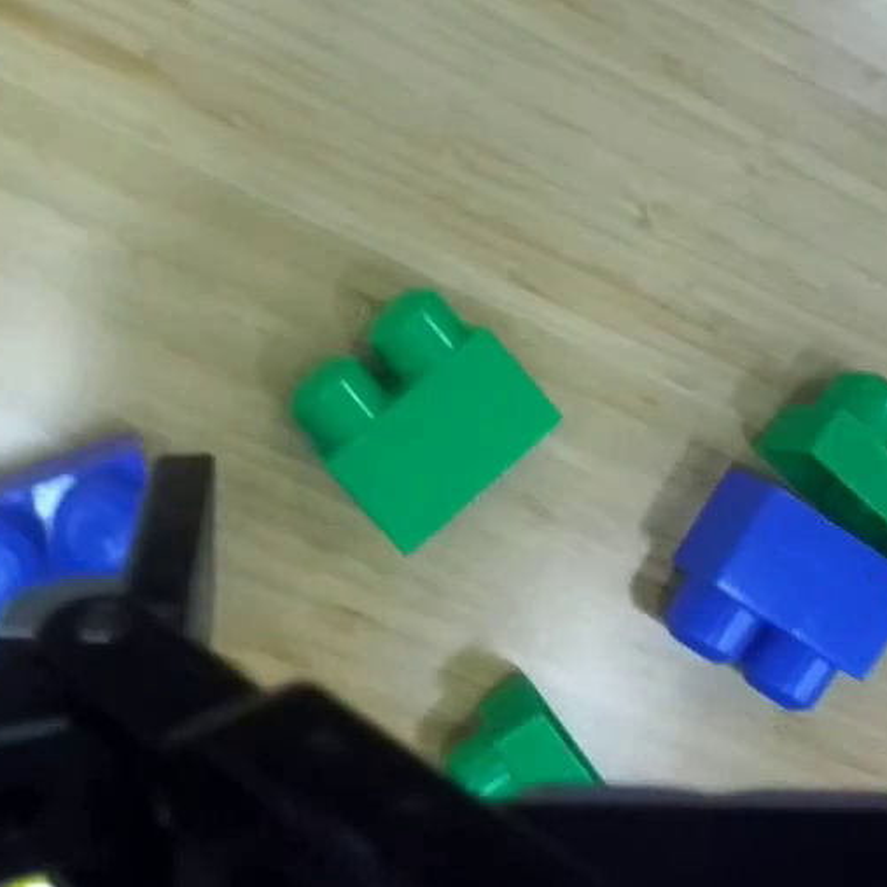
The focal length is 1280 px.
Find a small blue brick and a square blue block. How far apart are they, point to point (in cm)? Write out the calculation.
Small blue brick: pixel (786, 595), depth ≈ 39.2 cm
Square blue block: pixel (25, 529), depth ≈ 35.3 cm
Difference in the image plane ≈ 22.4 cm
Depth difference = 39.2 - 35.3 = 3.9 cm
Straight-line distance = sqrt(difference in the image plane^2 + depth difference^2) = sqrt(22.4^2 + 3.9^2) = 22.7 cm
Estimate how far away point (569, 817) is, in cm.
9.5
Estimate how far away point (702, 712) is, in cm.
43.0
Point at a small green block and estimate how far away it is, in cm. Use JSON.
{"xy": [522, 756], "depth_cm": 39.0}
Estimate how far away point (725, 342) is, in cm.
41.8
